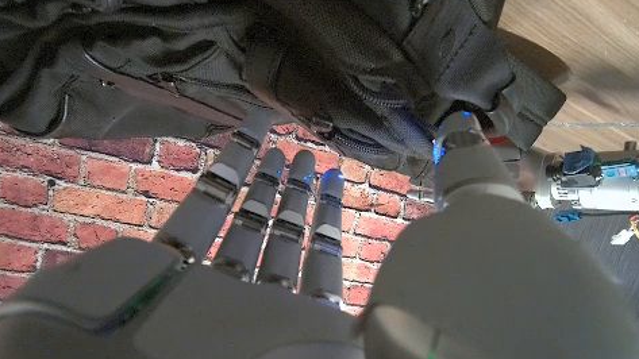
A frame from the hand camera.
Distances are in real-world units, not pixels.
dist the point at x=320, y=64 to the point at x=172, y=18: 94mm
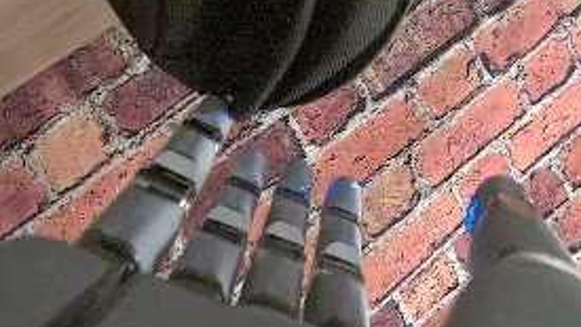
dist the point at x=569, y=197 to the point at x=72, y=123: 682mm
